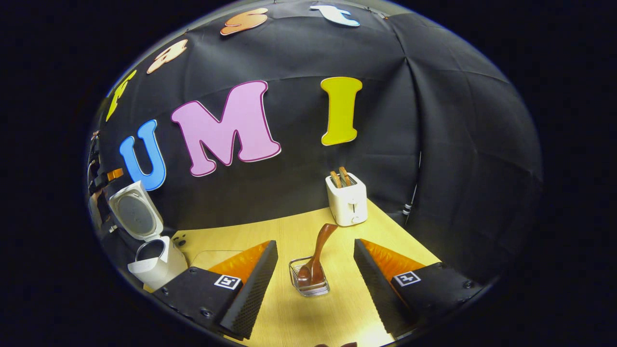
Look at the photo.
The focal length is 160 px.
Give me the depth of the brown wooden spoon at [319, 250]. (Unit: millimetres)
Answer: Approximately 321 millimeters.
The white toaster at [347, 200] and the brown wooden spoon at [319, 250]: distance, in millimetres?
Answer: Approximately 236 millimeters.
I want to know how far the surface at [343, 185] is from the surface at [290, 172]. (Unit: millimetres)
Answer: Approximately 217 millimeters.
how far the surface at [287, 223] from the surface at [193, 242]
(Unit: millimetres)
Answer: Approximately 532 millimeters.
